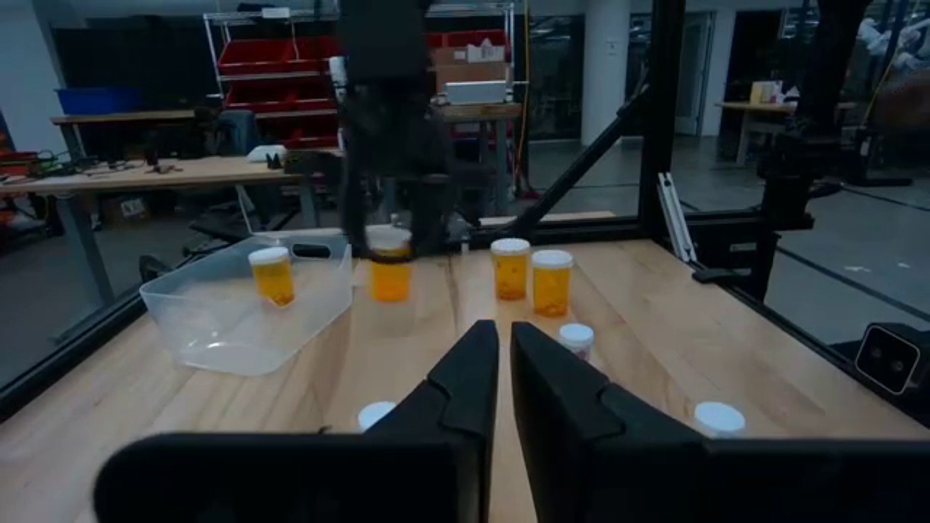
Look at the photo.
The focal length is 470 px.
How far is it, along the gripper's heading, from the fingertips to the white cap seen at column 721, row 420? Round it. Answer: approximately 13 cm
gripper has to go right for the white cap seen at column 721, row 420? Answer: yes
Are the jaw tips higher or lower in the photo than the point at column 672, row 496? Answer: higher
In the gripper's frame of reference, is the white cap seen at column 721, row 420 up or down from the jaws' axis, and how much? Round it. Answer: down: 12 cm
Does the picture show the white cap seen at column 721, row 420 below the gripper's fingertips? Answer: yes
